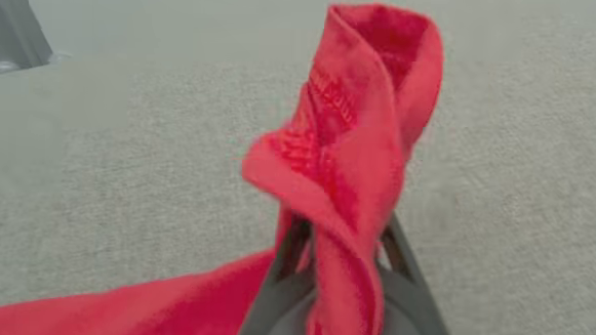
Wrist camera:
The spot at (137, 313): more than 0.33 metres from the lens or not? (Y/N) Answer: N
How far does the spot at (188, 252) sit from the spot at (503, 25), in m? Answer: I get 0.261 metres.
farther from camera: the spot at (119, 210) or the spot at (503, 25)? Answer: I'd go with the spot at (503, 25).
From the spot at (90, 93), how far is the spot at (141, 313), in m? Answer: The distance is about 0.187 metres.
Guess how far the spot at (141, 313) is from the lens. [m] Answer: Its depth is about 0.162 metres.
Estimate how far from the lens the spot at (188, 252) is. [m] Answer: The camera is 0.198 metres from the spot at (188, 252).
